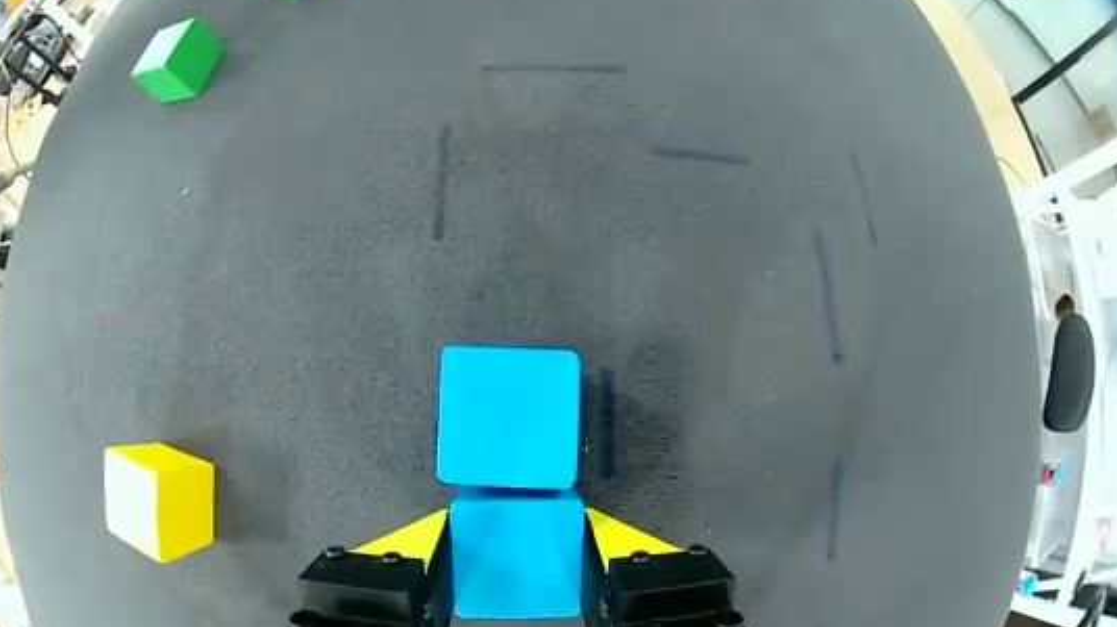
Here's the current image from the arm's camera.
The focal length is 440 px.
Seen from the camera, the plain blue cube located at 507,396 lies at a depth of 0.091 meters.
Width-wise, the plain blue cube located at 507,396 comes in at 0.029 meters.
